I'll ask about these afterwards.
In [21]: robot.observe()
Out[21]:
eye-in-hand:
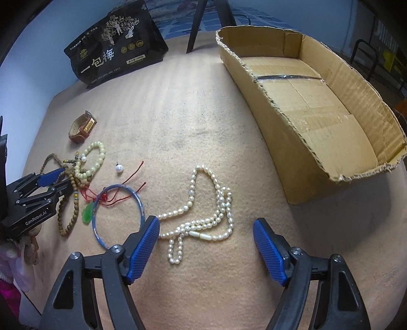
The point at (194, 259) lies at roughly 11.5 cm from the camera.
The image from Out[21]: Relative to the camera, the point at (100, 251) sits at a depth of 12.7 cm.
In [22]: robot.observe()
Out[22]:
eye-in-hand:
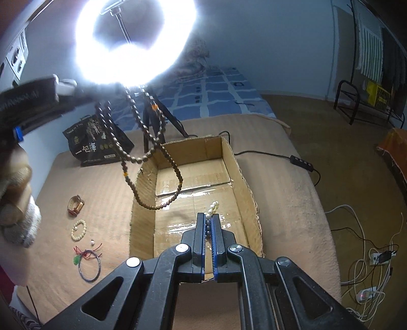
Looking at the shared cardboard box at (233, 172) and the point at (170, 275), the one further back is the shared cardboard box at (233, 172).
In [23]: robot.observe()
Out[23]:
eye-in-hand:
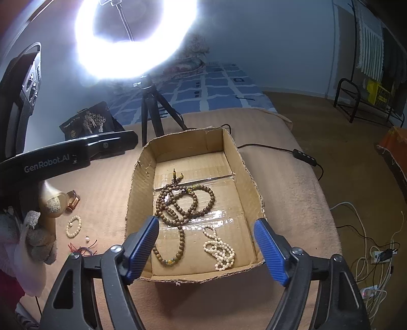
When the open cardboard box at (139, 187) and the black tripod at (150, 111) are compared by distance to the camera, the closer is the open cardboard box.
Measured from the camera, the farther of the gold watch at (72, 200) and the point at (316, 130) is the point at (316, 130).
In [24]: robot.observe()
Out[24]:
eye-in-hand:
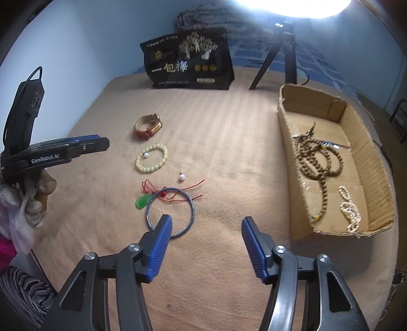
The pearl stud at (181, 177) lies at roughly 22.9 cm from the camera.
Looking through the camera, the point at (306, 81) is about 34.4 cm away.
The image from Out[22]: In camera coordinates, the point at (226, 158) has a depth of 32.2 cm.
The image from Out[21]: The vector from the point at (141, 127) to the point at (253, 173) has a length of 14.5 cm.
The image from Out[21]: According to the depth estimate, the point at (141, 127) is 18.0 cm from the camera.
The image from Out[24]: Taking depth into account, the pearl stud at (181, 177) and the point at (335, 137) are 30.4 cm apart.
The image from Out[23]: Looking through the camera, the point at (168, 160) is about 34.8 cm away.
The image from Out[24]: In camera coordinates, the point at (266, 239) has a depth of 8.4 cm.
